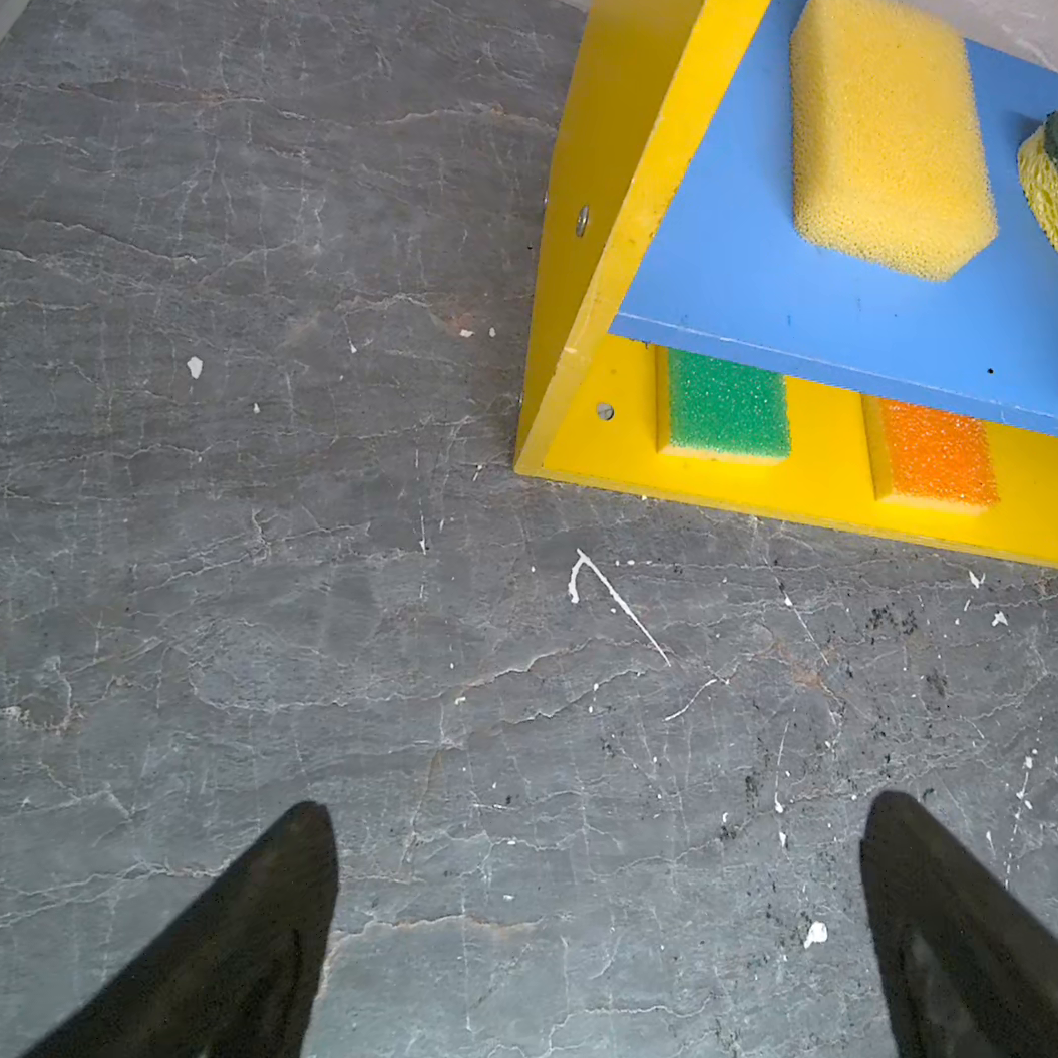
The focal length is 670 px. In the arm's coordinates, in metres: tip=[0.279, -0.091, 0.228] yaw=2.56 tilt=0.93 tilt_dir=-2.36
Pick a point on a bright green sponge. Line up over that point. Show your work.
Bright green sponge: at (721, 404)
Going straight down, the gripper lands at: (461, 816)
Gap right in the picture ≈ 0.117 m
Gap up in the picture ≈ 0.182 m
Picture right, in the arm's axes = (cos(yaw), sin(yaw)) = (cos(2.56), sin(2.56)) = (-0.836, 0.549)
Picture up, in the arm's axes = (-sin(yaw), cos(yaw)) = (-0.549, -0.836)
Move = gap right × picture right + gap up × picture up = 0.117 × (-0.836, 0.549) + 0.182 × (-0.549, -0.836) = (-0.198, -0.088) m
Goal = tip + move = (0.279, -0.091) + (-0.198, -0.088) = (0.081, -0.179) m
Length of the move = √((-0.198)² + (-0.088)²) = 0.217 m
Lined up already (within 0.02 m)? 0.217 ≥ 0.02, so no
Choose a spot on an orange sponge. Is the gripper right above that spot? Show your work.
Orange sponge: at (929, 446)
Going straight down, the gripper lands at: (461, 816)
Gap right in the picture ≈ 0.246 m
Gap up in the picture ≈ 0.175 m
Picture right, in the arm's axes = (cos(yaw), sin(yaw)) = (cos(2.56), sin(2.56)) = (-0.836, 0.549)
Picture up, in the arm's axes = (-sin(yaw), cos(yaw)) = (-0.549, -0.836)
Move = gap right × picture right + gap up × picture up = 0.246 × (-0.836, 0.549) + 0.175 × (-0.549, -0.836) = (-0.302, -0.011) m
Goal = tip + move = (0.279, -0.091) + (-0.302, -0.011) = (-0.023, -0.102) m
Length of the move = √((-0.302)² + (-0.011)²) = 0.302 m
Lined up (within 0.02 m)? 0.302 ≥ 0.02, so no
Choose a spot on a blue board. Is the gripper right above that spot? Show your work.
Blue board: at (982, 346)
Going straight down, the gripper lands at: (461, 816)
Gap right in the picture ≈ 0.175 m
Gap up in the picture ≈ 0.154 m
Picture right, in the arm's axes = (cos(yaw), sin(yaw)) = (cos(2.56), sin(2.56)) = (-0.836, 0.549)
Picture up, in the arm's axes = (-sin(yaw), cos(yaw)) = (-0.549, -0.836)
Move = gap right × picture right + gap up × picture up = 0.175 × (-0.836, 0.549) + 0.154 × (-0.549, -0.836) = (-0.231, -0.033) m
Goal = tip + move = (0.279, -0.091) + (-0.231, -0.033) = (0.048, -0.124) m
Length of the move = √((-0.231)² + (-0.033)²) = 0.233 m
Lined up (within 0.02 m)? 0.233 ≥ 0.02, so no
